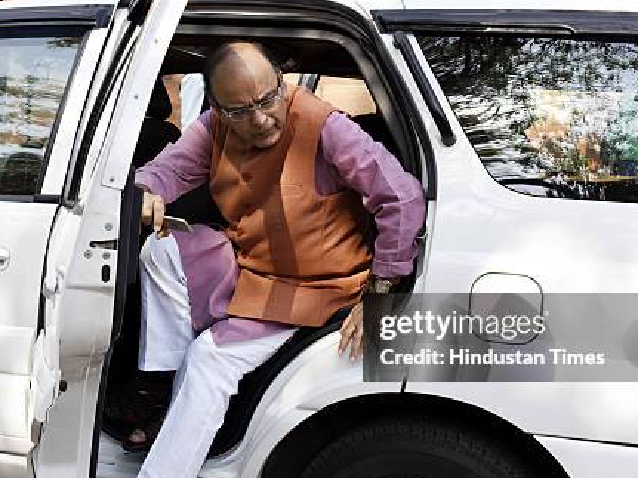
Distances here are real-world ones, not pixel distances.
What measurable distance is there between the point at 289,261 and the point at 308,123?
0.43m

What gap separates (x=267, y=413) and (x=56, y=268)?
0.73 metres

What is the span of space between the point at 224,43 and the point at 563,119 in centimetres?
111

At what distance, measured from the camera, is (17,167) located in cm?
267

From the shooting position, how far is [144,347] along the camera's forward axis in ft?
8.70

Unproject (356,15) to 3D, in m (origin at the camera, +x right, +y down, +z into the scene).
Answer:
(0.11, -0.66, 2.41)

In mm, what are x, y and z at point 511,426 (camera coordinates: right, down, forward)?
(516, 505, 2216)

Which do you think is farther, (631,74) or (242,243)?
(242,243)

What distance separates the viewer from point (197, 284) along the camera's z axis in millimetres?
2716

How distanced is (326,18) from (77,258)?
1.03 m

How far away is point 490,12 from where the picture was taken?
91.0 inches

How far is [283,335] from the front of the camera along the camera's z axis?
2.54m

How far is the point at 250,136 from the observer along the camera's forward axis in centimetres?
252

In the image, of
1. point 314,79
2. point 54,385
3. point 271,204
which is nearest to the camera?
point 54,385

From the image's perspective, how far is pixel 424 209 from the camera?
7.54ft

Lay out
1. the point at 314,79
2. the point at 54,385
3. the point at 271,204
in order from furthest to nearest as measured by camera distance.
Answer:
the point at 314,79 > the point at 271,204 > the point at 54,385

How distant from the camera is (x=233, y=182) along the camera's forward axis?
2.62m

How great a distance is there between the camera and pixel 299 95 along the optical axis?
8.40ft

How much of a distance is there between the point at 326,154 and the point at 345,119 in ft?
0.43

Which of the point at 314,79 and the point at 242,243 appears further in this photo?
the point at 314,79

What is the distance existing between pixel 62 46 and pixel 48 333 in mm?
1045

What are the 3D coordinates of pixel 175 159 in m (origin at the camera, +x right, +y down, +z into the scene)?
(-0.49, -0.28, 2.79)
